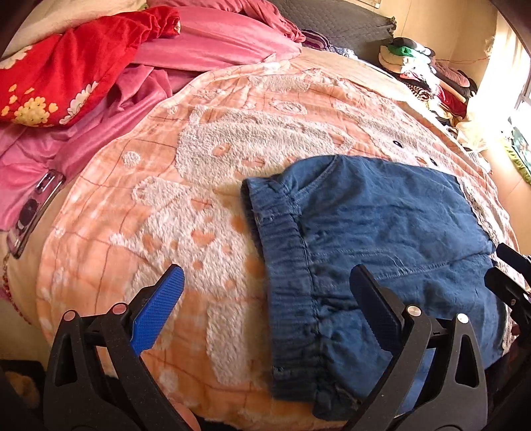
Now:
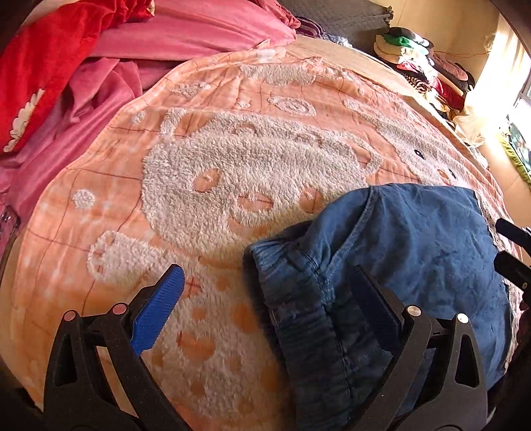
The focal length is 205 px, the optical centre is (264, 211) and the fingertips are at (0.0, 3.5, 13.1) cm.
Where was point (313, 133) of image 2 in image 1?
[299, 123]
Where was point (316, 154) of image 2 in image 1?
[298, 136]
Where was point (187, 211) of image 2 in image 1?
[207, 167]
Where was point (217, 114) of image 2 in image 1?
[230, 110]
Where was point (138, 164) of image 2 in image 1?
[175, 137]
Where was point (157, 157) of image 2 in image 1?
[189, 133]
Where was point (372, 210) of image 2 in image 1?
[334, 167]
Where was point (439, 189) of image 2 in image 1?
[410, 166]
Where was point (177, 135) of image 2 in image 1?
[201, 123]
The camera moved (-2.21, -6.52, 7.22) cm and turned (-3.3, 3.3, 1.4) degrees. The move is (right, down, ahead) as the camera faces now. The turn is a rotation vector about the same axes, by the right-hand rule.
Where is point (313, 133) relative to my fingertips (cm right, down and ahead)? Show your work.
Match in image 1: (299, 123)
Lens distortion: small
Corrected for the turn = (299, 123) rotated by (3.3, -3.3, -1.4) degrees = (285, 109)
Disparity in x = 285 - 313 = -28 px
Pixels from centre = 285 - 264 = 21 px
Depth = (focal length * move right - pixels from centre * move ahead) / disparity = (205 * (-2.21) - 21 * 7.22) / (-28) = (-453.05 - 151.62) / (-28) = -604.67 / (-28) = 21.6 cm
Right of the camera ≈ 5.6 cm
Down from the camera ≈ -8.9 cm
From the fingertips = (right, down, depth) - fingertips = (5.6, -8.9, 21.6) - (0.0, 3.5, 13.1) = (5.6, -12.4, 8.5) cm
Would closing now pinch that exact spot? no
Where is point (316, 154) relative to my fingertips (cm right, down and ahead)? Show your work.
Match in image 1: (298, 136)
Lens distortion: too large to triangulate
Depth ≈ 19.5 cm
Right of the camera ≈ 5.1 cm
Down from the camera ≈ -5.7 cm
From the fingertips = (right, down, depth) - fingertips = (5.1, -5.7, 19.5) - (0.0, 3.5, 13.1) = (5.1, -9.2, 6.4) cm
Would closing now pinch that exact spot? no
